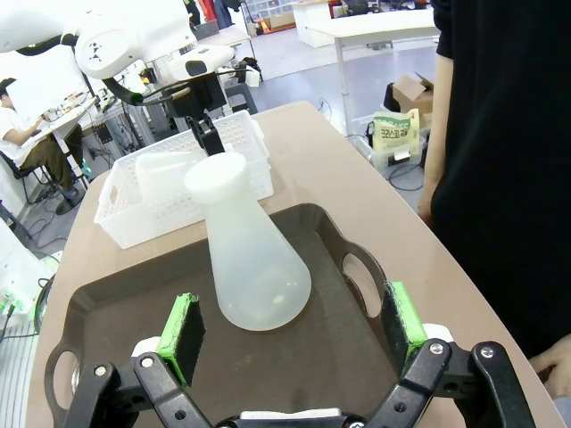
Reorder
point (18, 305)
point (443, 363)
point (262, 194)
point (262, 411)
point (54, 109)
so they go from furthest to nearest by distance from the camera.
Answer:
point (54, 109)
point (18, 305)
point (262, 194)
point (262, 411)
point (443, 363)

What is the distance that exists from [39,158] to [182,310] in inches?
108.82

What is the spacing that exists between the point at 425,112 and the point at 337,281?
1.909 metres

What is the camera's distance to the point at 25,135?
6.041 ft

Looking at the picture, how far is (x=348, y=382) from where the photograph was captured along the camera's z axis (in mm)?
261

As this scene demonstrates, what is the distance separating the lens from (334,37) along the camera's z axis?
1.466 meters

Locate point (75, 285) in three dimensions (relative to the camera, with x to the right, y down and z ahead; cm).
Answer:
(-34.5, 10.2, 44.3)

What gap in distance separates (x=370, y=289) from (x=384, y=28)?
1.607 meters

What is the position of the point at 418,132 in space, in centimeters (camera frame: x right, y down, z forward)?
(79.5, -54.6, 177.8)

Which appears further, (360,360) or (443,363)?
(360,360)

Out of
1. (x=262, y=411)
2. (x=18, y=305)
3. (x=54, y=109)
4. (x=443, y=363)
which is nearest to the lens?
(x=443, y=363)

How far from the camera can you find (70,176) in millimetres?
2206

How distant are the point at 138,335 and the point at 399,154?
180.9 cm

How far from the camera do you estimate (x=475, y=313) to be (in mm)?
280

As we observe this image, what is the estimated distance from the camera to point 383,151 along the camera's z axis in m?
1.820

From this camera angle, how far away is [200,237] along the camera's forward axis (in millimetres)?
463

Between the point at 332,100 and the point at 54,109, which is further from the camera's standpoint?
the point at 332,100

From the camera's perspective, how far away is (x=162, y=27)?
351 millimetres

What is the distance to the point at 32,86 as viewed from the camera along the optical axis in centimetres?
182.0

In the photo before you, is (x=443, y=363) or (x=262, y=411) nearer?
(x=443, y=363)

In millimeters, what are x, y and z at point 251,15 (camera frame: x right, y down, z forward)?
(-687, -4048, 5365)

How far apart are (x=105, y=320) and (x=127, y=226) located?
14.7 centimetres

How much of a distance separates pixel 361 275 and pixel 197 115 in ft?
1.032
